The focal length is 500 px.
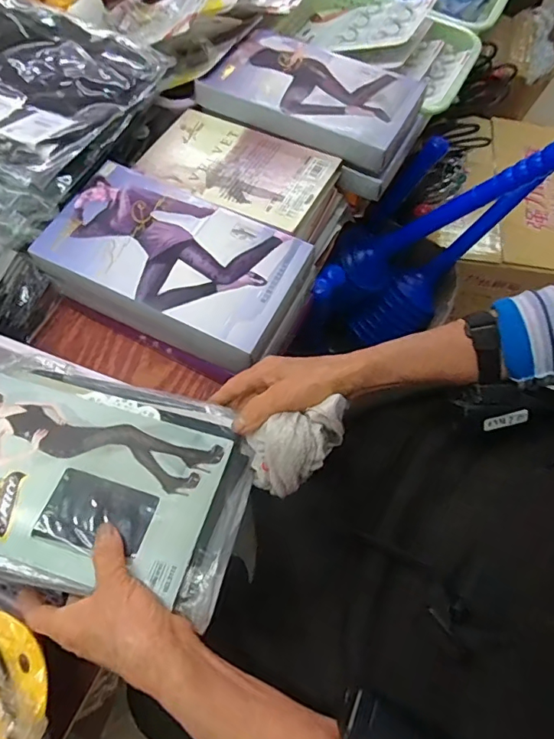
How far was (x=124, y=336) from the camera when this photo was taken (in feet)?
2.03

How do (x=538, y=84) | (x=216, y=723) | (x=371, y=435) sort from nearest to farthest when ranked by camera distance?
(x=216, y=723)
(x=371, y=435)
(x=538, y=84)

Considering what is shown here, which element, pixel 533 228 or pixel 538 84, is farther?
pixel 538 84

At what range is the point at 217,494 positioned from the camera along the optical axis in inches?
16.39

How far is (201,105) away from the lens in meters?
0.68

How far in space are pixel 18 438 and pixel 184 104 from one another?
525mm

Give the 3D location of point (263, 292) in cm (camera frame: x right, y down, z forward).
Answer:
(-1.4, -8.0, 51.7)

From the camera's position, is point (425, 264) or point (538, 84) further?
point (538, 84)

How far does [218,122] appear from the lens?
0.67m

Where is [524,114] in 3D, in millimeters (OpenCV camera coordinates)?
(579, -597, 1158)

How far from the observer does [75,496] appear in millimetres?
404

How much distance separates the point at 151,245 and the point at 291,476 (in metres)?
0.30

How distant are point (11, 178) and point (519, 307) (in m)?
0.53

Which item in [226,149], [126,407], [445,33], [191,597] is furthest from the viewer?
[445,33]

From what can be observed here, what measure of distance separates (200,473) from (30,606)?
159mm

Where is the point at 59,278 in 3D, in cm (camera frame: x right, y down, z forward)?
(-24.2, -10.1, 55.1)

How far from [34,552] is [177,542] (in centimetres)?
10.9

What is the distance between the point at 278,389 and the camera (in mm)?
422

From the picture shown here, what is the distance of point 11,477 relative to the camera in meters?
0.41

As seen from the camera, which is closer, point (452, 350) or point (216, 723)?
point (216, 723)

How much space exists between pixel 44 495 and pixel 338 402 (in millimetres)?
253

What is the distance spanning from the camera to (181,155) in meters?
0.64

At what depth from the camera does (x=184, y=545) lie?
0.39 m
